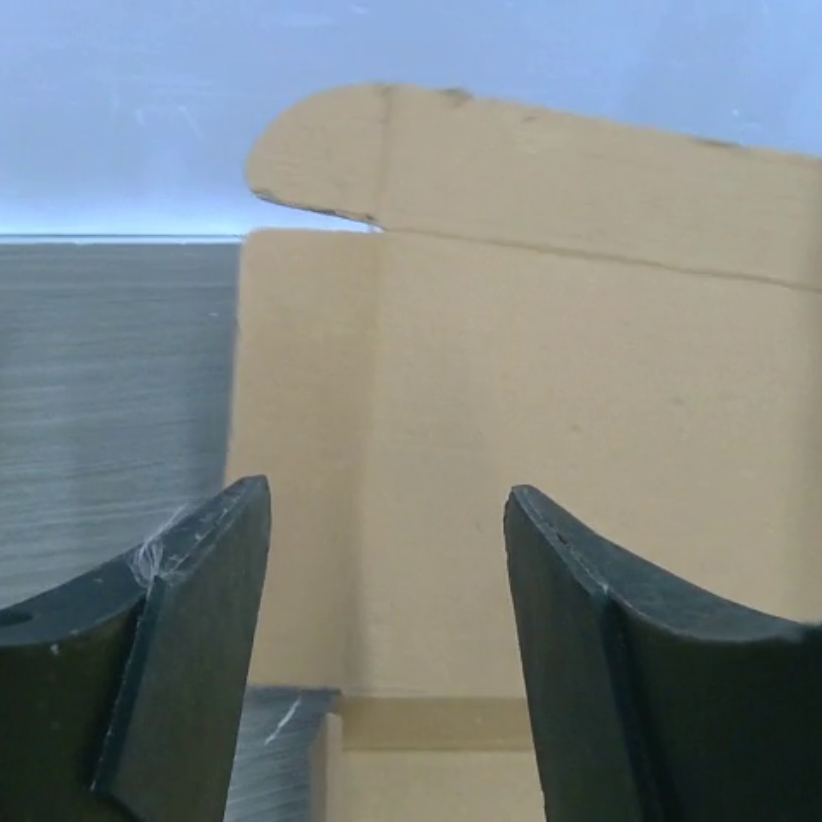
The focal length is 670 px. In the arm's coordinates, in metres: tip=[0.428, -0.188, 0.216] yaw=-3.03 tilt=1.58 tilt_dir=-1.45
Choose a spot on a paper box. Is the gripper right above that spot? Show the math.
Paper box: pixel (661, 329)
Going straight down, the gripper lands at: (304, 677)
Error right in the picture ≈ 0.129 m
Error up in the picture ≈ 0.129 m
Picture right, in the arm's axes = (cos(yaw), sin(yaw)) = (cos(-3.03), sin(-3.03)) = (-0.994, -0.111)
Picture up, in the arm's axes = (-sin(yaw), cos(yaw)) = (0.111, -0.994)
Move = error right · picture right + error up · picture up = 0.129 · (-0.994, -0.111) + 0.129 · (0.111, -0.994) = (-0.114, -0.143) m
Target = tip + move = (0.428, -0.188) + (-0.114, -0.143) = (0.314, -0.331) m
Distance to move = √((-0.114)² + (-0.143)²) = 0.183 m
Lined up (within 0.02 m)? 0.183 ≥ 0.02, so no
